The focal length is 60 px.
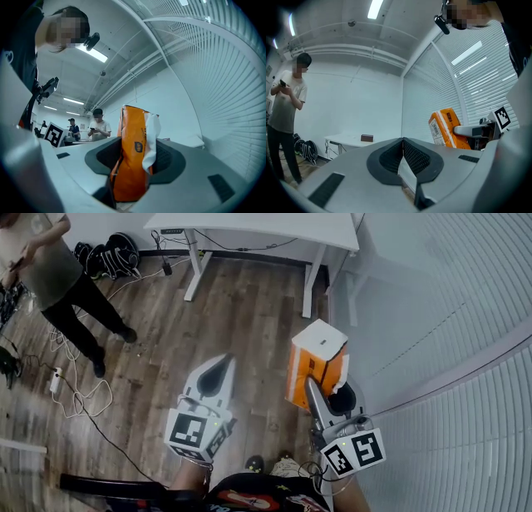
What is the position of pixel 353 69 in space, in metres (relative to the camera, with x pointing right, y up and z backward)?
(-1.186, 0.952, -1.258)

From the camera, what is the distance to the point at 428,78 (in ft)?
2.68

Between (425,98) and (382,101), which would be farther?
(382,101)

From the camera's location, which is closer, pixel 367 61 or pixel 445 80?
pixel 445 80

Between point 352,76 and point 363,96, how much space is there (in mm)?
609

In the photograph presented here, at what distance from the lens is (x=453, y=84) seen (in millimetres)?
475

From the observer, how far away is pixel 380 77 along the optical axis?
1.50m

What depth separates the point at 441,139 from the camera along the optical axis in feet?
0.52

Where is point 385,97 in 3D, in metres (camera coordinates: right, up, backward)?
(-0.320, 0.203, -1.425)

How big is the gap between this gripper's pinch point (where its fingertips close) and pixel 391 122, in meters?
1.27

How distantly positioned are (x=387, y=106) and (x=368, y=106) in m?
0.40

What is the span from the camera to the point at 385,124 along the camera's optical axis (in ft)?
4.17

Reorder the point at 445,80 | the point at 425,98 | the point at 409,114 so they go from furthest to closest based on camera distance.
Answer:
the point at 409,114 > the point at 425,98 > the point at 445,80

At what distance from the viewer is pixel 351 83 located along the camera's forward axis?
1.19m

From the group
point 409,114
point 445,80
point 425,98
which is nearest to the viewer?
point 445,80

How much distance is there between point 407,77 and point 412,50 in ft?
2.67

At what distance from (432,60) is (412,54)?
2.880ft

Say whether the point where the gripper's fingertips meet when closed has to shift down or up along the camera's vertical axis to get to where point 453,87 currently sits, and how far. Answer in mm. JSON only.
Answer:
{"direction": "up", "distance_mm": 229}

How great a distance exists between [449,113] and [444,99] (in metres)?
0.51

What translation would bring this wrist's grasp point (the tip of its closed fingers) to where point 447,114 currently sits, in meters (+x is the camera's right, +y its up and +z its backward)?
(0.147, 0.028, -0.065)

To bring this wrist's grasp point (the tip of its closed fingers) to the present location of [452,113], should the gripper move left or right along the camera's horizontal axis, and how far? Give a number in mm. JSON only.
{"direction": "right", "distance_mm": 170}

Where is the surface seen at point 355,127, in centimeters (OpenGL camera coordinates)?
(-85.7, -41.7, -102.6)

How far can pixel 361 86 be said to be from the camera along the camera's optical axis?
1265 mm

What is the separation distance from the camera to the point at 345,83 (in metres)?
1.12

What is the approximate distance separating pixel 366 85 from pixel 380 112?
71.7 centimetres

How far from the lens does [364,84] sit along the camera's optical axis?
1.30 m
